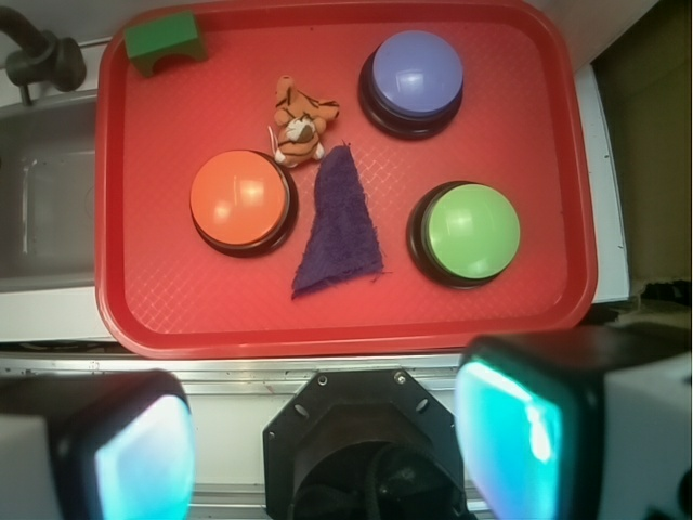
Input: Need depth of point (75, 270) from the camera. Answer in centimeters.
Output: approximately 29.4 centimeters
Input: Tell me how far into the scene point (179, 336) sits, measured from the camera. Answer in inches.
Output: approximately 11.2 inches
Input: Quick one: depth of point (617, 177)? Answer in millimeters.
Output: approximately 314 millimeters
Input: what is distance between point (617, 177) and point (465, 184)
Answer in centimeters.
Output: approximately 17.0 centimeters
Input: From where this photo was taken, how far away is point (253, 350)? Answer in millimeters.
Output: approximately 278 millimeters
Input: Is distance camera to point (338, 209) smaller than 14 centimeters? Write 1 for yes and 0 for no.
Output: 0
